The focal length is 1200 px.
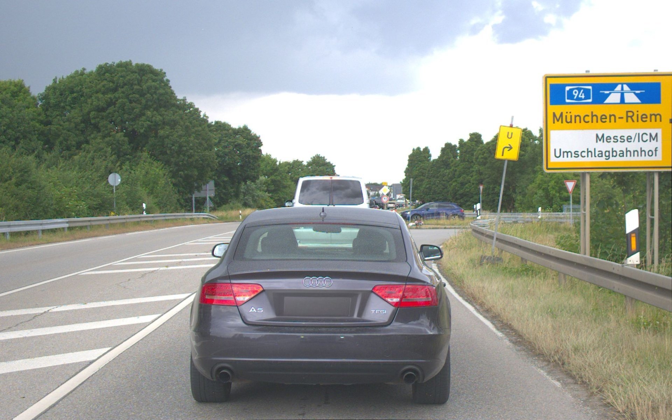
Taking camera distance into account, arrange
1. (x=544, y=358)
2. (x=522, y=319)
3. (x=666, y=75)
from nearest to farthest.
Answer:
(x=544, y=358) → (x=522, y=319) → (x=666, y=75)

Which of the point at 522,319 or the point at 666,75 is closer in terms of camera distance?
the point at 522,319

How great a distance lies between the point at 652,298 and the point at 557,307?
92.8 inches

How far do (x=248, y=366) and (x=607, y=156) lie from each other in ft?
39.0

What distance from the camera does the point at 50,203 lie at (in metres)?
45.2

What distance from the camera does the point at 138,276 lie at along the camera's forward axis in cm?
2149

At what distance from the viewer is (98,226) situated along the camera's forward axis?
47438 millimetres

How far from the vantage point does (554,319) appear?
1292 centimetres

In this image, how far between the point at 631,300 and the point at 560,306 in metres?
1.03

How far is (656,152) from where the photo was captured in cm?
1822

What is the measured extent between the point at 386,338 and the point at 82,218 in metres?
37.6

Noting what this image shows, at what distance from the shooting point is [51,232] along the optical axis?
130 ft

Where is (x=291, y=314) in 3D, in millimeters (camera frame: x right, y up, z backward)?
(-268, -675, -7487)

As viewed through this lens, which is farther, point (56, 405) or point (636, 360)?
point (636, 360)

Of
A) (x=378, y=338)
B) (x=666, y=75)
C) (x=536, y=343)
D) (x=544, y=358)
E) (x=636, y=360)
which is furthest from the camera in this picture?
(x=666, y=75)

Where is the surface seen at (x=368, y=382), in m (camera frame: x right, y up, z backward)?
(0.21, -1.08, -7.38)

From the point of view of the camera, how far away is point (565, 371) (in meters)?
10.1

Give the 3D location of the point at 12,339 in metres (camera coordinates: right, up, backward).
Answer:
(-3.30, -1.37, -12.33)

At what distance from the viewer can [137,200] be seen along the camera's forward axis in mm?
59590

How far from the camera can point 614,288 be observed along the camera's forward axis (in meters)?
13.0

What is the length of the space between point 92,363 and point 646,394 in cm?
498

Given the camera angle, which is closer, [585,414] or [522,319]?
[585,414]

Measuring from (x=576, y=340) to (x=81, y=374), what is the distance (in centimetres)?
452
